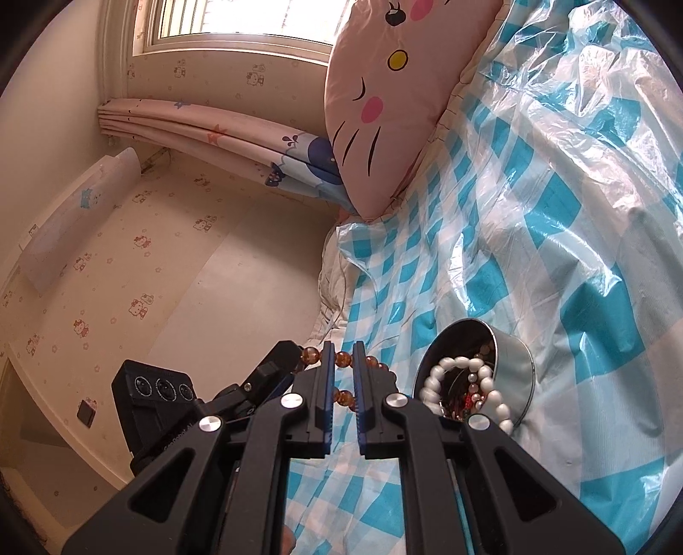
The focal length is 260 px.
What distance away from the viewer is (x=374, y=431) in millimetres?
67

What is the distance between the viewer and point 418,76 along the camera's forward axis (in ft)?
1.75

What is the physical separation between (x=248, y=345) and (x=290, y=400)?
0.94 metres

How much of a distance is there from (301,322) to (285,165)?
64.2cm

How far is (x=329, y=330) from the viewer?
80.8 cm

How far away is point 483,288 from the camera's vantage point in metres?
0.24

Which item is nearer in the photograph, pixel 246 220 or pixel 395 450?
pixel 395 450

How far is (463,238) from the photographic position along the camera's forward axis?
0.33 meters

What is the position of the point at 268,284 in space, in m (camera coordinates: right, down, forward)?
(-0.315, -0.007, 1.083)

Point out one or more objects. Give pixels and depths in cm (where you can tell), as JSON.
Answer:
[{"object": "blue checked plastic sheet", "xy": [555, 214], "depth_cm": 15.0}, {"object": "round metal tin", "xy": [510, 369], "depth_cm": 14.1}, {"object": "amber bracelet", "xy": [342, 359]}, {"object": "white bead bracelet", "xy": [463, 374]}]

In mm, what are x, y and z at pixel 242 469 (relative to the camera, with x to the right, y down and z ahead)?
(-25, 45, 49)

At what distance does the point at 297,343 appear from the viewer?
0.98m

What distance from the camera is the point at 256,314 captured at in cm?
99.9

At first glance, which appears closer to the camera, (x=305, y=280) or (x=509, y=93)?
(x=509, y=93)

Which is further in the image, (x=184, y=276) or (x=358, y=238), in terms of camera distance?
(x=184, y=276)

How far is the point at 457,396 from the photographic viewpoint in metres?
0.20

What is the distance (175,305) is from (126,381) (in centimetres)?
94.0

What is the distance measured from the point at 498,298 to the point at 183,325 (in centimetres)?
103.1
